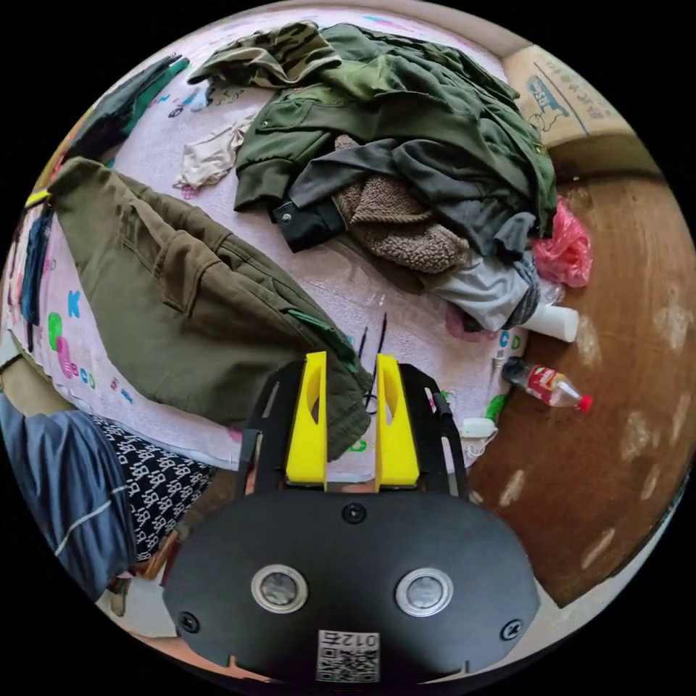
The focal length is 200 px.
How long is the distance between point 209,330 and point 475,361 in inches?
25.64

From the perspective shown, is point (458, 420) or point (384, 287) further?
point (458, 420)

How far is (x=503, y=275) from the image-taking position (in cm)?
32.7

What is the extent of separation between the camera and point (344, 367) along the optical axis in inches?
13.80

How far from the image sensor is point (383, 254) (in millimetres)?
319

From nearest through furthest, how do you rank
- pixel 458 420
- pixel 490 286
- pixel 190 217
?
pixel 190 217 → pixel 490 286 → pixel 458 420

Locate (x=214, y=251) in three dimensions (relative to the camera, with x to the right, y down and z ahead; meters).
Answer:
(-0.221, -0.170, 0.268)

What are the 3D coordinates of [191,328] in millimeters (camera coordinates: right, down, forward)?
(-289, -48, 306)

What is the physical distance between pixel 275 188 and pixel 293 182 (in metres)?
0.042

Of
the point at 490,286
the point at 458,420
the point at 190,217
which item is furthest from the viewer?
the point at 458,420

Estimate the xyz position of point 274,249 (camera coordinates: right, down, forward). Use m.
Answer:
(-0.147, -0.209, 0.355)

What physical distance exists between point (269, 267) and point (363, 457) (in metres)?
0.514

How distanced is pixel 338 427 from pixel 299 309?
0.720ft

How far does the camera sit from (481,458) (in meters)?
0.643

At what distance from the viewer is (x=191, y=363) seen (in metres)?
0.318

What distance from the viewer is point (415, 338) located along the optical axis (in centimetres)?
46.3

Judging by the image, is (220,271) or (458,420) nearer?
(220,271)

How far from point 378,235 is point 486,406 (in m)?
0.628

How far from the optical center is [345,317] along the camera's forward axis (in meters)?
0.418

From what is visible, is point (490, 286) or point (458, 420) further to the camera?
point (458, 420)

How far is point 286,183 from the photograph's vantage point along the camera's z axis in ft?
0.873

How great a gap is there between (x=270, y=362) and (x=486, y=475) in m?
0.844

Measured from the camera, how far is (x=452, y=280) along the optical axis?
357mm
